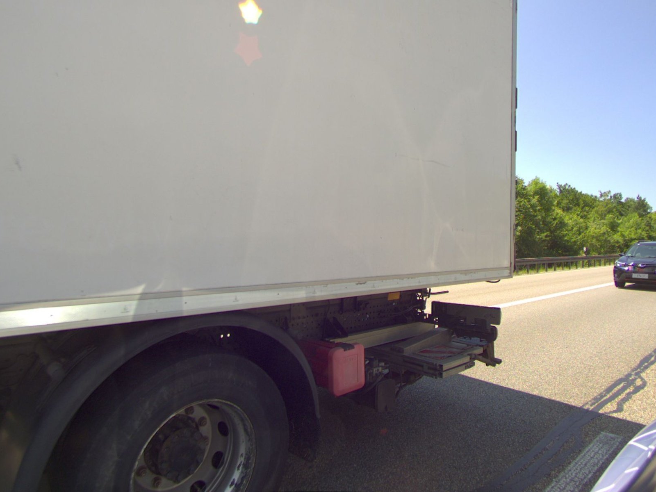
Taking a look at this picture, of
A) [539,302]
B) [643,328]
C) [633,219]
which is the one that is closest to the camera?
[643,328]

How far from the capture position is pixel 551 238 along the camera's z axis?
138 feet

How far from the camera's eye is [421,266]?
9.24 ft

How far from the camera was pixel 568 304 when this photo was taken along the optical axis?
10.4m

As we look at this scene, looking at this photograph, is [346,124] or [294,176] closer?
[294,176]

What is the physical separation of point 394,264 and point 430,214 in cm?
53

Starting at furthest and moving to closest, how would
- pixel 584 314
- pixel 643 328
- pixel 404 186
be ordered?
pixel 584 314
pixel 643 328
pixel 404 186

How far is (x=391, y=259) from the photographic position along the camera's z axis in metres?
2.60

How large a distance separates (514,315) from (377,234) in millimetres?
7205

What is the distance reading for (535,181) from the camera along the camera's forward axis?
41430 mm

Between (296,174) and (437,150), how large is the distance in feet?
4.29

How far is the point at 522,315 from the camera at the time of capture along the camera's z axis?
8596mm

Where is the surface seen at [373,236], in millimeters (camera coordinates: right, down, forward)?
(282, -55, 2498)

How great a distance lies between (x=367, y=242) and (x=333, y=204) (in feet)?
1.03

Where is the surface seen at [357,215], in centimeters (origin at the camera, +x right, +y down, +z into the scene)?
(16, -16, 223)

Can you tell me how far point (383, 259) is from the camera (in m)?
2.54

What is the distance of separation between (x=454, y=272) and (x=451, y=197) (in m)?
0.54

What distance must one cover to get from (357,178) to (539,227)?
1675 inches

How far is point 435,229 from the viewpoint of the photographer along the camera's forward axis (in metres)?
2.93

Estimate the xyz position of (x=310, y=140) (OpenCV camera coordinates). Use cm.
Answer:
(-9, -53, 212)

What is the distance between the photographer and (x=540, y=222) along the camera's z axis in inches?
1457

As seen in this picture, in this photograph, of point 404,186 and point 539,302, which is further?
point 539,302

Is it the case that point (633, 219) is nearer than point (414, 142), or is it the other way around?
point (414, 142)
